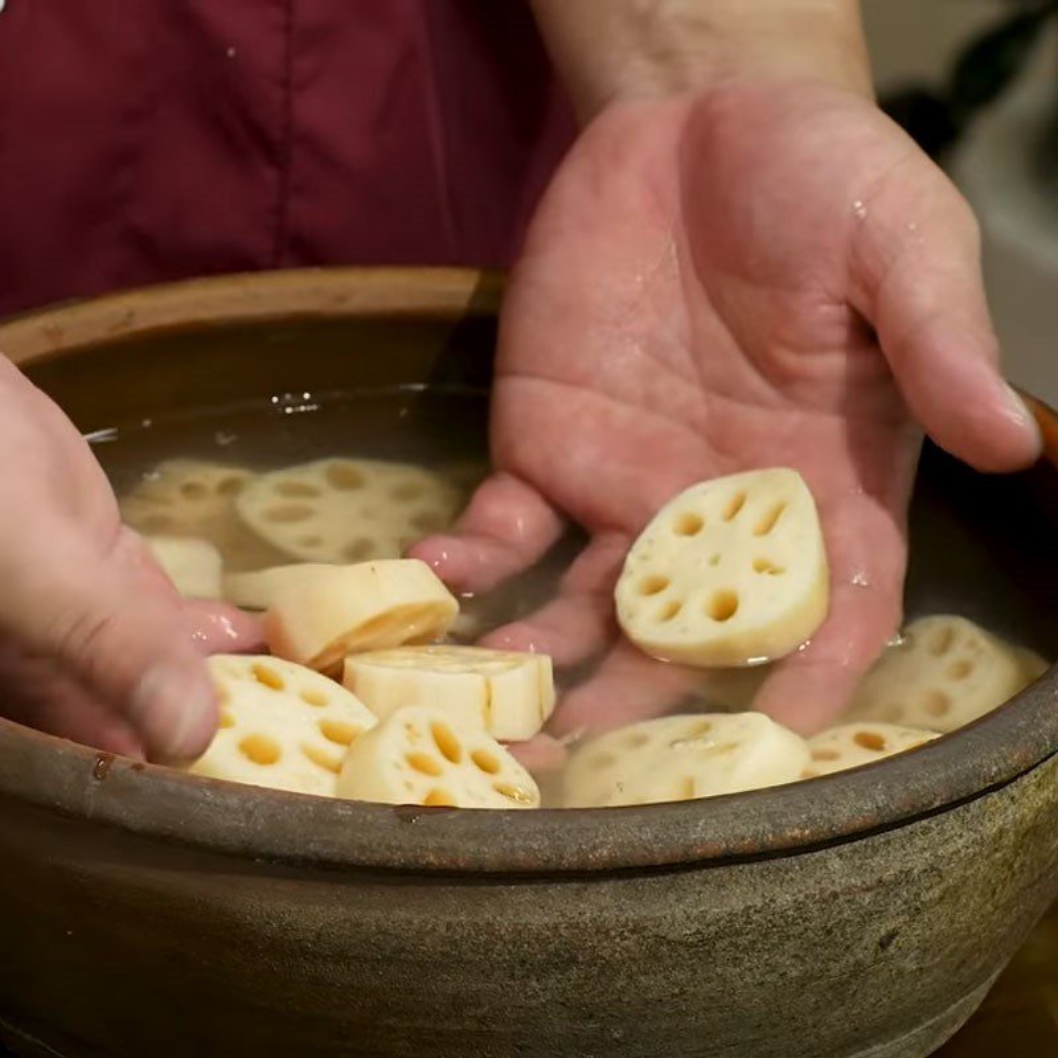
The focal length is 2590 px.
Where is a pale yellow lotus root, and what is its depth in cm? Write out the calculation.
Pixel: (683, 761)
Opposite edges: (566, 776), (807, 745)
Span in pixels = sqrt((807 - 566)^2 + (776 - 745)^2) = 243 px
Real span ≈ 6.2 cm
Distance = focal length * real span / span in pixels = 2590 * 6.2 / 243 = 66.1 cm
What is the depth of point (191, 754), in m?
0.612
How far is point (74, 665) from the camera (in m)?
0.606
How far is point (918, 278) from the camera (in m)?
0.759
